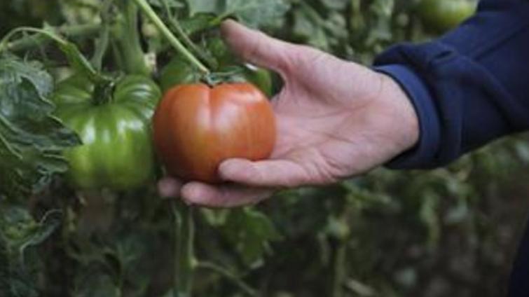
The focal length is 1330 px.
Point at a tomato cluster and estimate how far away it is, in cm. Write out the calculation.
Location: (165, 122)
Opposite edges: (66, 153), (270, 106)
Span in pixels = √((270 − 66)² + (153 − 106)²) = 209 px
True span ≈ 14.0 cm
Depth = focal length × true span / span in pixels = 1330 × 14.0 / 209 = 89.1 cm
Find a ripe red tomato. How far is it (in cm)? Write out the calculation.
Location: (211, 127)
Opposite edges: (154, 140), (273, 114)
Span in pixels = √((273 − 154)² + (140 − 114)²) = 122 px
True span ≈ 8.2 cm
Depth = focal length × true span / span in pixels = 1330 × 8.2 / 122 = 89.4 cm
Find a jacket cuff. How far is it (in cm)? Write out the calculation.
Location: (423, 118)
Opposite edges: (407, 66), (424, 167)
Span in pixels = √((424 − 407)² + (167 − 66)²) = 102 px
True span ≈ 7.9 cm
Depth = focal length × true span / span in pixels = 1330 × 7.9 / 102 = 103.0 cm
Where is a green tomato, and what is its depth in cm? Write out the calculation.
Location: (109, 131)
Opposite edges: (101, 87), (119, 189)
Span in pixels = √((119 − 101)² + (189 − 87)²) = 104 px
True span ≈ 7.0 cm
Depth = focal length × true span / span in pixels = 1330 × 7.0 / 104 = 89.5 cm
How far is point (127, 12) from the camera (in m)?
0.911
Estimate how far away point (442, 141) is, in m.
1.030
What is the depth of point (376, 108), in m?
1.004
